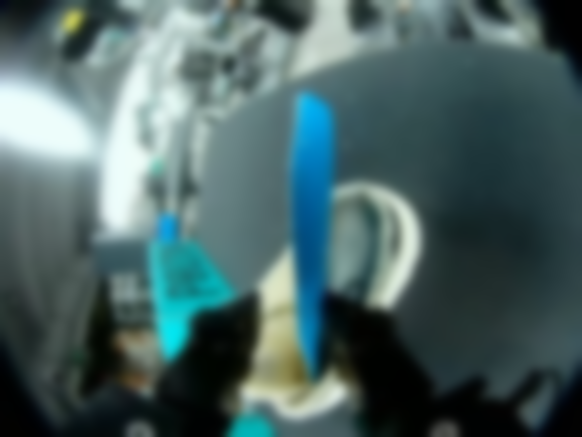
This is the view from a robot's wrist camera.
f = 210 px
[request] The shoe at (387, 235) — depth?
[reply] 0.102 m
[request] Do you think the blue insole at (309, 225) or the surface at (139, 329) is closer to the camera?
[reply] the blue insole at (309, 225)
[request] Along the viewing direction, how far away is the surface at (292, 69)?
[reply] 1.498 m
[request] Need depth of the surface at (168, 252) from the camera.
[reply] 0.486 m
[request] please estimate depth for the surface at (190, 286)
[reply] 0.351 m
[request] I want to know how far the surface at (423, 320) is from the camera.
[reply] 0.118 m
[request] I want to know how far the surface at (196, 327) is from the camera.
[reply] 0.073 m
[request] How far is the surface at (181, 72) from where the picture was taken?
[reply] 2.522 m
